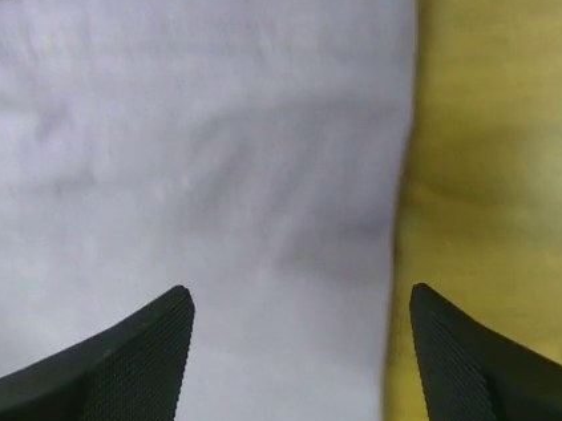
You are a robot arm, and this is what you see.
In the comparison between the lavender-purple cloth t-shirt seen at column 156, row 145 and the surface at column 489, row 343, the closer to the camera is the surface at column 489, row 343.
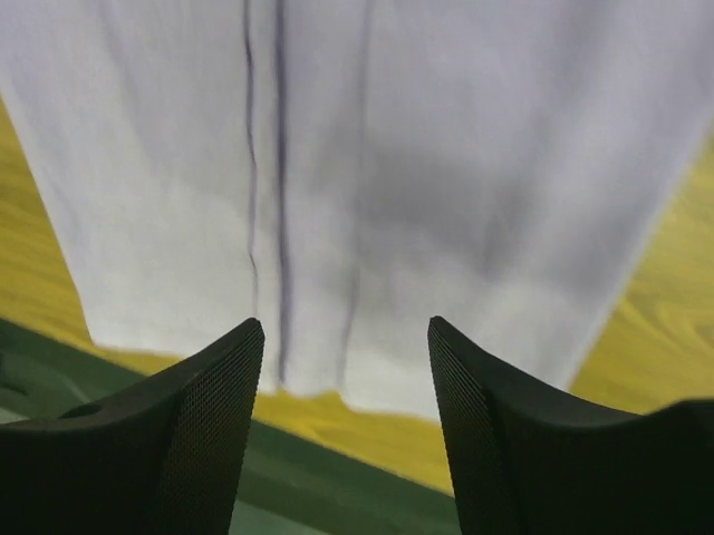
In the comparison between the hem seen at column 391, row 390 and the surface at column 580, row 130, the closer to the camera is the surface at column 580, row 130.
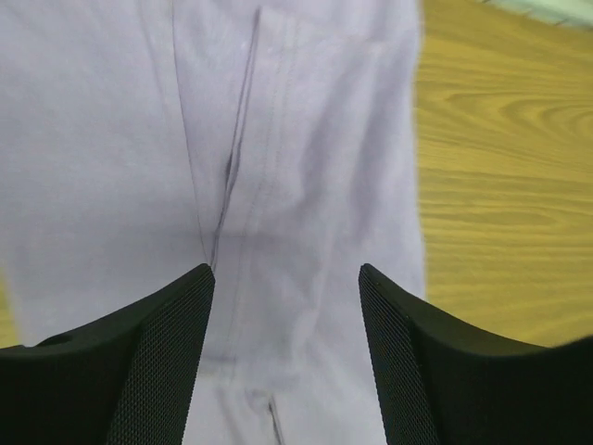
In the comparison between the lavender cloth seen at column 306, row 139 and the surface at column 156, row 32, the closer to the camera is the surface at column 156, row 32.
